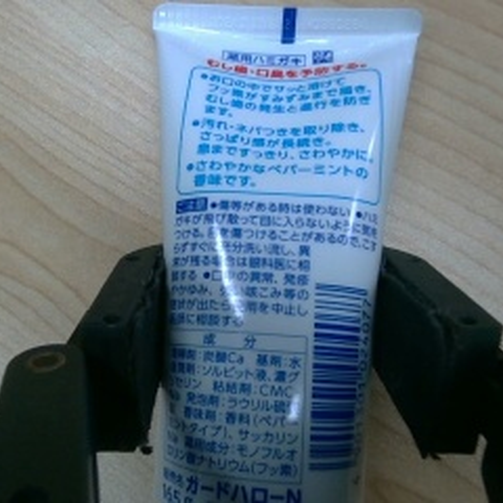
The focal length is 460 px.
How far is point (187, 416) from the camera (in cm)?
7.3
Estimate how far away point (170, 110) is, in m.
0.097
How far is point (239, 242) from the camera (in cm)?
8.5
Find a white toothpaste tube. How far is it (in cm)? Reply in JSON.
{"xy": [286, 78], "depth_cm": 10.0}
